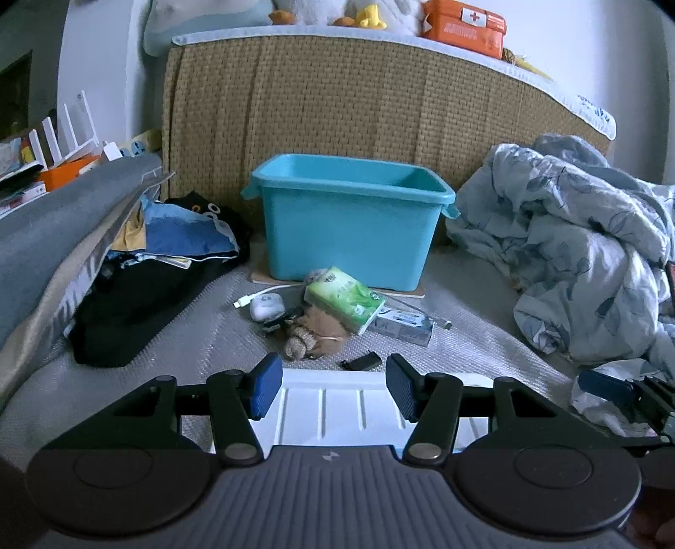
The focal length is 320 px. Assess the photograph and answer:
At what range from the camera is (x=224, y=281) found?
0.445 metres

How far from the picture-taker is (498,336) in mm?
367

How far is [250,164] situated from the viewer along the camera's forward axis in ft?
1.907

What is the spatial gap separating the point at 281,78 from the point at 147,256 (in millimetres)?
413

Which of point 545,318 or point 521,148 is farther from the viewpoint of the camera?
point 521,148

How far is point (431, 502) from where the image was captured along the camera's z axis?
44 millimetres

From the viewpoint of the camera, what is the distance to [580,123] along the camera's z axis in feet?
1.804

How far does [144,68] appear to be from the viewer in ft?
1.752

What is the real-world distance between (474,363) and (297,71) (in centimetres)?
58.1

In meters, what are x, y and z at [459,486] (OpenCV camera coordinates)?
(0.024, 0.039, 0.047)

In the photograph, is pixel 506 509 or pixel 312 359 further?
pixel 312 359

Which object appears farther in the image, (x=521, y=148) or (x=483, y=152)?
(x=483, y=152)

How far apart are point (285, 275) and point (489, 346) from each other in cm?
29.1

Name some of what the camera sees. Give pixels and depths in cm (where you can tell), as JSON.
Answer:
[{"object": "orange first-aid box", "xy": [464, 25]}, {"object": "green tissue pack", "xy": [344, 297], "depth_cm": 33.3}, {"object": "brown plush toy", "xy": [314, 333], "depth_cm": 31.0}, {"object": "white earbud case", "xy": [266, 305], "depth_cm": 36.8}, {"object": "white lid", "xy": [333, 409], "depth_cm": 25.1}, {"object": "grey cushion", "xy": [55, 220]}]

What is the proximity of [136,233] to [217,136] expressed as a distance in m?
0.291

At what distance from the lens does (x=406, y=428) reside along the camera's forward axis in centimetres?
23.6

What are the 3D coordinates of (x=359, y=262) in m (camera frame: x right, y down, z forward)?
(0.035, -0.027, 0.425)

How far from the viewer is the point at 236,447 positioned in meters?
0.061
